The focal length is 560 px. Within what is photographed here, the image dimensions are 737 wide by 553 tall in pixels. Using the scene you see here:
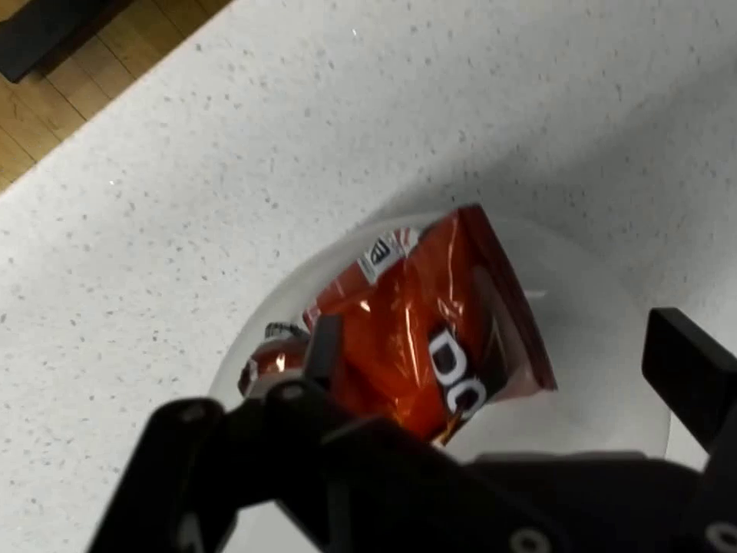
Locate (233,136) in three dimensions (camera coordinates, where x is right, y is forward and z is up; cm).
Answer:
(-6.2, 26.4, 6.5)

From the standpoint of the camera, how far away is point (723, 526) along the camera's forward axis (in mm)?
69

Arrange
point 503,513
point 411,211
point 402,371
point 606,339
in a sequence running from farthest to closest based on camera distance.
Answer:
point 606,339 > point 411,211 > point 402,371 > point 503,513

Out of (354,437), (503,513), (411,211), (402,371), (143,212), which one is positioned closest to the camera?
(503,513)

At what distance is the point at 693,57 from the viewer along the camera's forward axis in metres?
0.30

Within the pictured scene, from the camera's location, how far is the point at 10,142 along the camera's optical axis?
1.05 metres

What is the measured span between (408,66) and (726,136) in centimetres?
18.9

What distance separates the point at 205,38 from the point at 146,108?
40 millimetres

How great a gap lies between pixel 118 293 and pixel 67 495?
0.360ft

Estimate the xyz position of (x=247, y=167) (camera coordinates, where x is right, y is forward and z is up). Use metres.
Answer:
(-0.057, 0.268, 0.052)

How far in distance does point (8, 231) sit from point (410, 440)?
0.24 meters

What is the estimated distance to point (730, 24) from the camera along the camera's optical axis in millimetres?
295

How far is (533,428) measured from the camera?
32.8 cm

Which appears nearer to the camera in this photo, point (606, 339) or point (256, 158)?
point (256, 158)

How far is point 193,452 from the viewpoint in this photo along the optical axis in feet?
0.32

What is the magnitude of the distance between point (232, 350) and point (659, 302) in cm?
24.7

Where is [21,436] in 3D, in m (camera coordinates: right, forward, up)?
(-0.168, 0.279, -0.078)

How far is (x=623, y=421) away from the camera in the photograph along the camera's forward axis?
0.34 m

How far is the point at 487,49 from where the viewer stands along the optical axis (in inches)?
10.84

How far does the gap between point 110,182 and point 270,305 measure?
90 millimetres

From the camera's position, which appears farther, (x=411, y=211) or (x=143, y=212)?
(x=411, y=211)

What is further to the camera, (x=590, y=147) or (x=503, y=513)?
(x=590, y=147)

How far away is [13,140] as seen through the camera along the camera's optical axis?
1.05m
